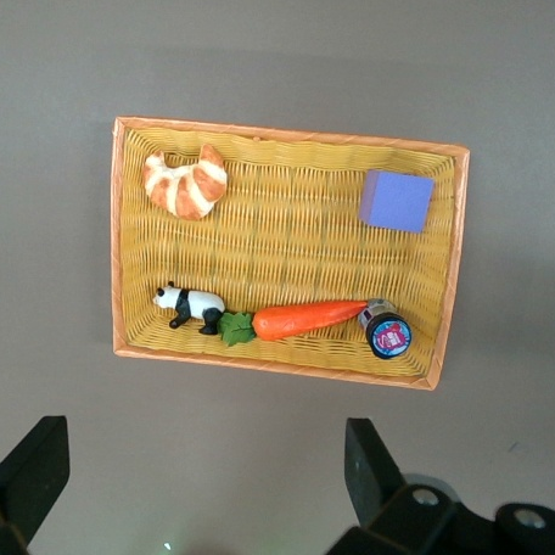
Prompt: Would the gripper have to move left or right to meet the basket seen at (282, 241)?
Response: I'm going with right.

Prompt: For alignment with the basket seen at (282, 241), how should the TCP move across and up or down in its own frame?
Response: The gripper should go 2.7 inches to the right and 2.3 inches up.

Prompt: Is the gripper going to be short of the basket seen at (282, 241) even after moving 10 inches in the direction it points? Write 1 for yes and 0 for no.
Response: 1

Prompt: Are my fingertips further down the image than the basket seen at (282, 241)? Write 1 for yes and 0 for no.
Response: 1.

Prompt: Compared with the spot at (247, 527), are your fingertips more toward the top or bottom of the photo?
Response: The fingertips are nearer the top of the photo than the spot at (247, 527).

